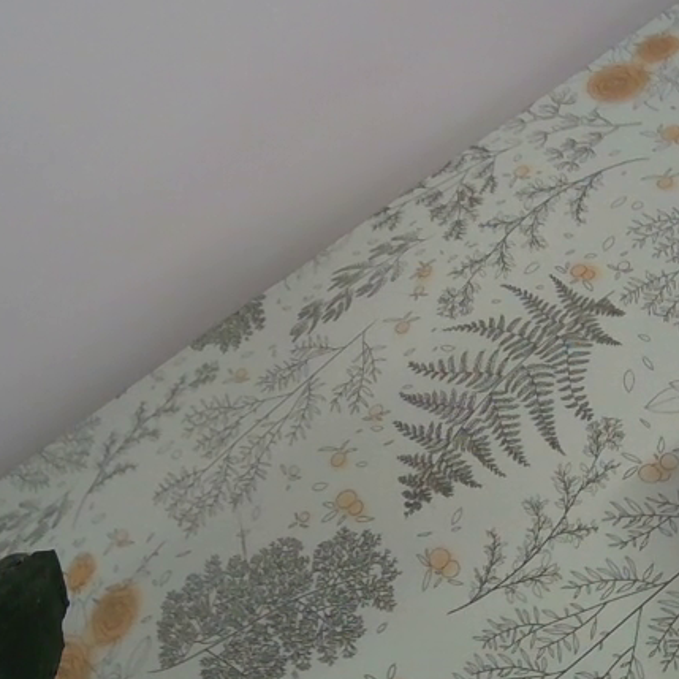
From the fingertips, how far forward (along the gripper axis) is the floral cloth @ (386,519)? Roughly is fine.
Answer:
20 cm.
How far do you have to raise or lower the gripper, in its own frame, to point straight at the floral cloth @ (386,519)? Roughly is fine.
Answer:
16 cm down.
